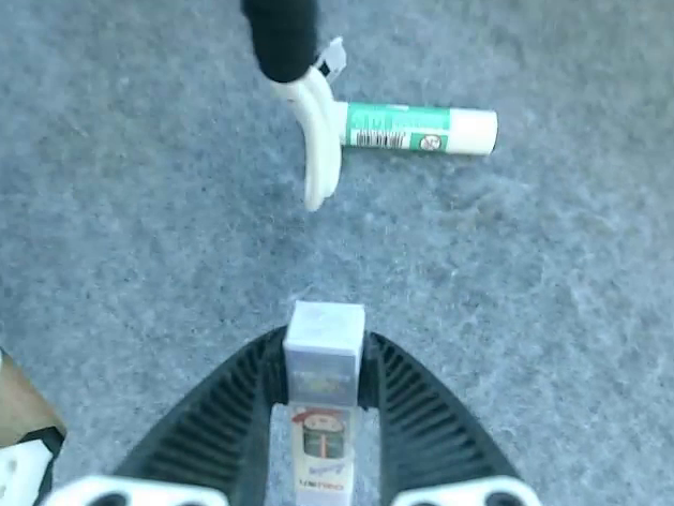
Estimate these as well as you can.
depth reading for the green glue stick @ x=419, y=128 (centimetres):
21.8
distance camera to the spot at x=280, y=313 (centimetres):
21.7
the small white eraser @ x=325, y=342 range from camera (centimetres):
11.7
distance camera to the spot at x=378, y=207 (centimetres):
22.7
